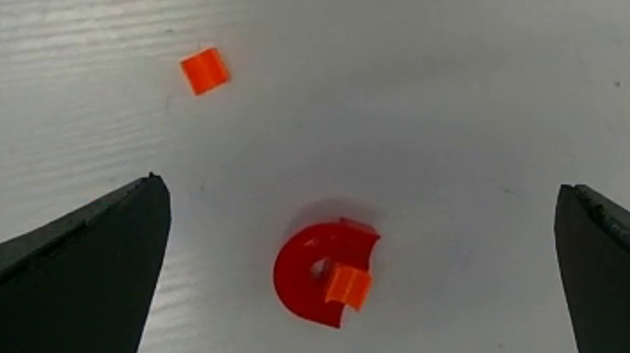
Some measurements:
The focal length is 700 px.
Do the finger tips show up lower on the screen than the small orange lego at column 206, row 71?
Yes.

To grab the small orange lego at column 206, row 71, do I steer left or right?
Confirmed: left.

